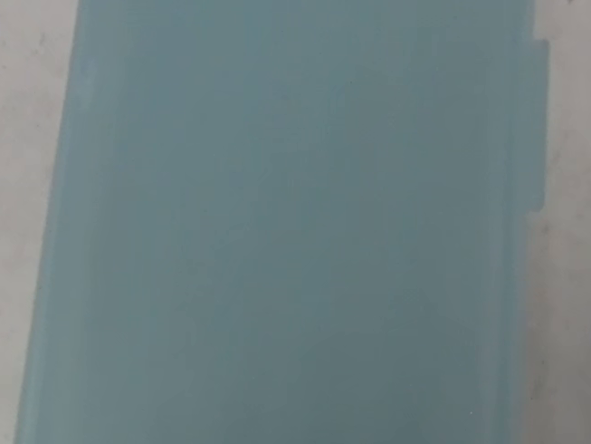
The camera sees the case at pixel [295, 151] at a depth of 11 centimeters.
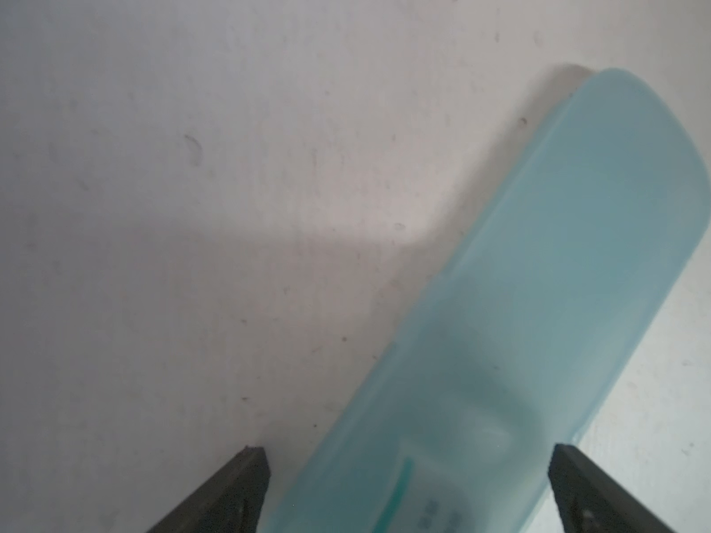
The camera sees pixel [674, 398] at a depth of 12 centimeters.
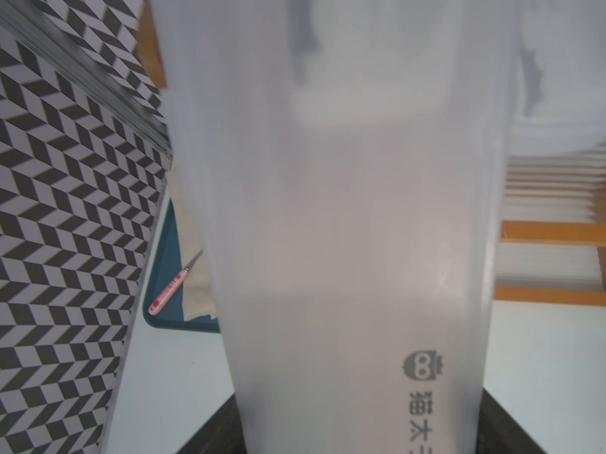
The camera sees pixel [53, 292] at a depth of 43 centimeters.
